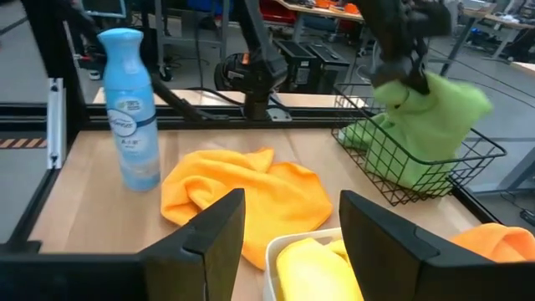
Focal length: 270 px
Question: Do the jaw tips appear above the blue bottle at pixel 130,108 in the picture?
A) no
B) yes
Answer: A

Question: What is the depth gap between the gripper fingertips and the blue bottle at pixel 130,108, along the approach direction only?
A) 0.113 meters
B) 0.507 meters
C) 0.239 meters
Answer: C

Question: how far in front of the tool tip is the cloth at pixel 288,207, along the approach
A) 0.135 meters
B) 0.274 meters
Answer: B

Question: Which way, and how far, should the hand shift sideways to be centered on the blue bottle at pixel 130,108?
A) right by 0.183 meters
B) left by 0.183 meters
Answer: B

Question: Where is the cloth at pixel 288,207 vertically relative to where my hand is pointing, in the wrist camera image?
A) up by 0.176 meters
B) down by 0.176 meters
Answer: B

